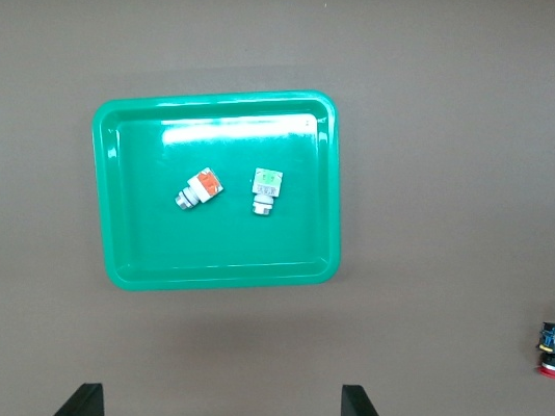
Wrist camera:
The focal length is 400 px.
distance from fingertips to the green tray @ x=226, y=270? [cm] around 41.9 centimeters
